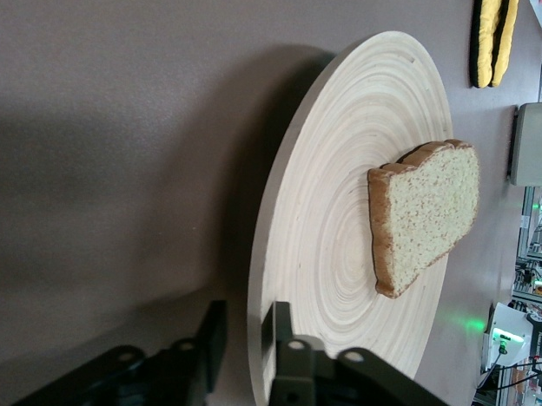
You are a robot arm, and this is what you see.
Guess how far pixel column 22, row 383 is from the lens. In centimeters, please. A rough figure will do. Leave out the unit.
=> 11
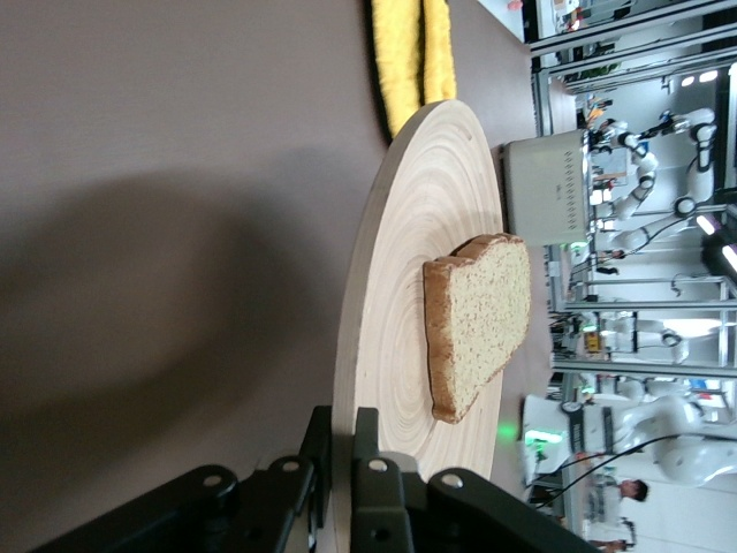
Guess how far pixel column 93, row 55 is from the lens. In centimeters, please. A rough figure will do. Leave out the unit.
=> 20
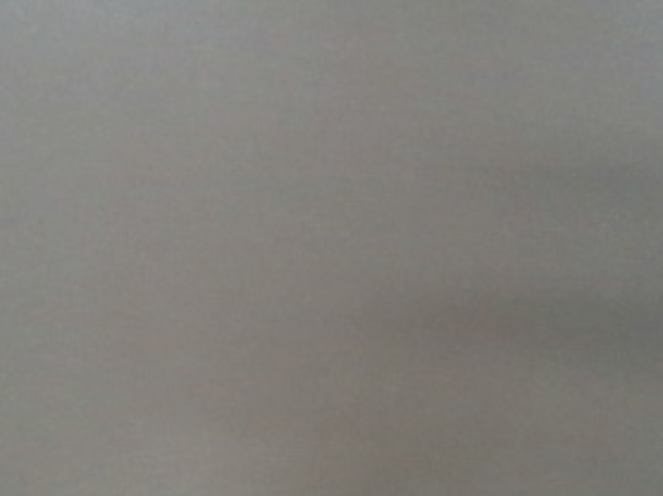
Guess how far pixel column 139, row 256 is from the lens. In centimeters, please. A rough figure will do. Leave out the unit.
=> 61
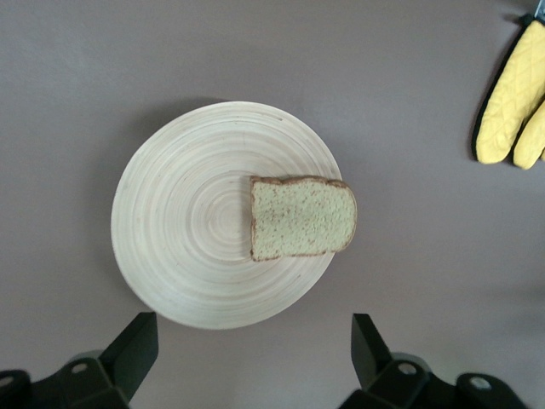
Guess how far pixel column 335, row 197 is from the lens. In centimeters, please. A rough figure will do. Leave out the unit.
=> 44
